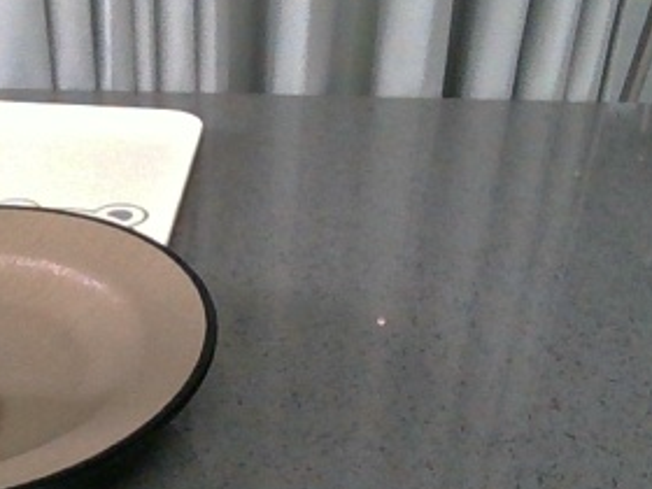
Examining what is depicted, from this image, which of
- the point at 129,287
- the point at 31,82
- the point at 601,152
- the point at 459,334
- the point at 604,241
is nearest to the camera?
the point at 129,287

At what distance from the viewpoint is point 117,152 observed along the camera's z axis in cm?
66.2

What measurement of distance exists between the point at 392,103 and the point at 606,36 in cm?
18.4

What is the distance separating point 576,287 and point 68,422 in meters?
0.304

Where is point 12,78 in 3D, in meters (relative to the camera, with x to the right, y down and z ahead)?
(-0.271, -0.145, 0.789)

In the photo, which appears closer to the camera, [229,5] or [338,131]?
[338,131]

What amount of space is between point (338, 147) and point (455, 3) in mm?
211

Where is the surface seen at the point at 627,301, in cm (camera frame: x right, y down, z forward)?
(15.8, 3.1, 51.5)

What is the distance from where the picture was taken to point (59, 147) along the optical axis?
0.659 metres

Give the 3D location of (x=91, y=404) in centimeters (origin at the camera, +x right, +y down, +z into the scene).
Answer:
(-9.0, 6.1, 34.5)

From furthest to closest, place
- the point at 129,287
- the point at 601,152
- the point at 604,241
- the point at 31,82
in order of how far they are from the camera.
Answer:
1. the point at 31,82
2. the point at 601,152
3. the point at 604,241
4. the point at 129,287

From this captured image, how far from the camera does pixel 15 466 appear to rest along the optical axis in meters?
0.286

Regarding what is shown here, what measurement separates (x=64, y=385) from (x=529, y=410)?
201 mm

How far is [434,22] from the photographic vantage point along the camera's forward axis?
2.658 feet

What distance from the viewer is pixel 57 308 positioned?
1.354 feet

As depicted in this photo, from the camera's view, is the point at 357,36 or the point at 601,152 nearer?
the point at 601,152

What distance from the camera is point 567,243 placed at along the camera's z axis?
580mm

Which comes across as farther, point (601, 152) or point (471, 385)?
point (601, 152)

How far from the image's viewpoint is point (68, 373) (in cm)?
37.3

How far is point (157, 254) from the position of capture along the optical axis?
1.368 ft

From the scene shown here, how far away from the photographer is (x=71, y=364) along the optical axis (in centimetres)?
38.0

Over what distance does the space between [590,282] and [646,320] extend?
0.043m

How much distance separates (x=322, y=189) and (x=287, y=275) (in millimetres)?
131
